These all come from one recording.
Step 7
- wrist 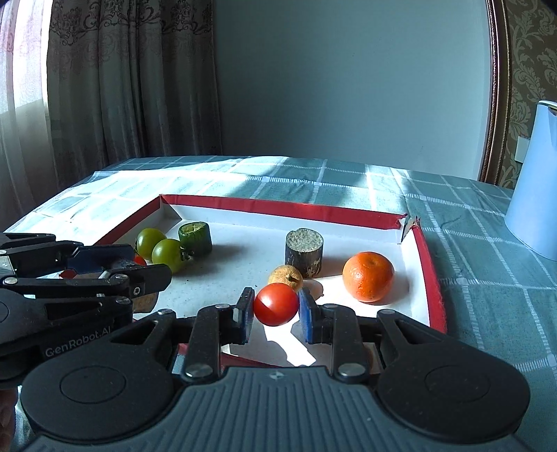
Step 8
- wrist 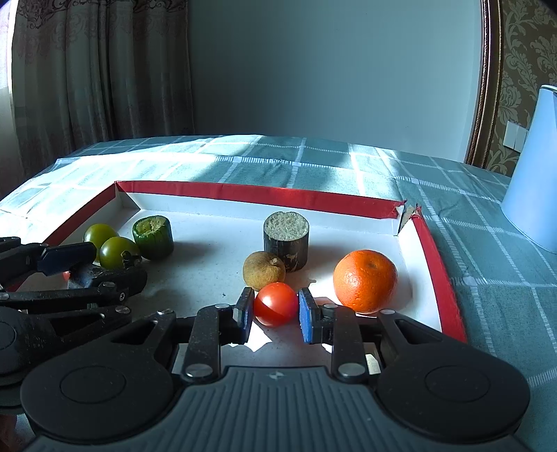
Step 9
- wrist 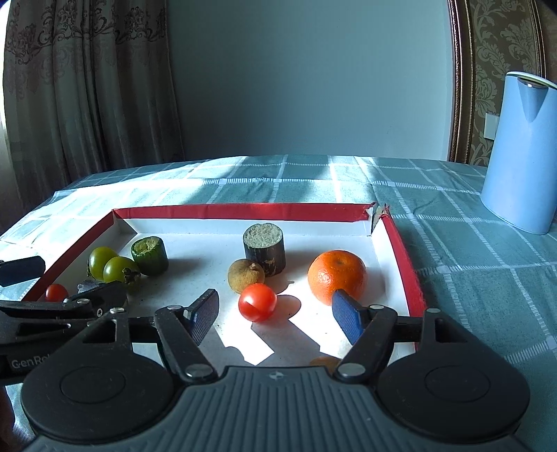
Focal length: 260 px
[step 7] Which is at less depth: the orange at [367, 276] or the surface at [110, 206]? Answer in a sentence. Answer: That's the orange at [367, 276].
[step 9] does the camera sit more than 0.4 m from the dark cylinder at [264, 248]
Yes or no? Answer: no
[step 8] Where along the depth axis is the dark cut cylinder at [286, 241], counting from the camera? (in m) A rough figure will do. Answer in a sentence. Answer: That's 0.17 m.
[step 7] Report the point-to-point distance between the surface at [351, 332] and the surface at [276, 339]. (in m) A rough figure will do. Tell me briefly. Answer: About 0.12 m apart.
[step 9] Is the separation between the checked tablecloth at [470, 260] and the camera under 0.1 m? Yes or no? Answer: no
